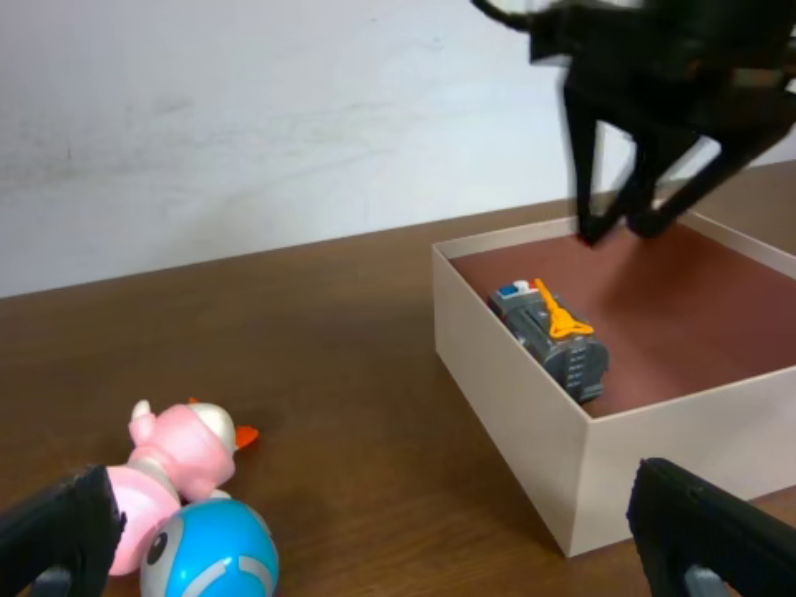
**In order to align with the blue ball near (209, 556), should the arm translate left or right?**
left

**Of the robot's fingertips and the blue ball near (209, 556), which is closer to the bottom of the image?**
the blue ball near (209, 556)

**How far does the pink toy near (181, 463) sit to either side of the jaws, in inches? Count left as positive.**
4.3

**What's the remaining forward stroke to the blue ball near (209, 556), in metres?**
0.081

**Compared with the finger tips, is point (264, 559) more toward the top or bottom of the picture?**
bottom

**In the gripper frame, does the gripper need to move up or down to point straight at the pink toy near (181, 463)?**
down

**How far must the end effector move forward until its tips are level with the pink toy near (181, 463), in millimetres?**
157

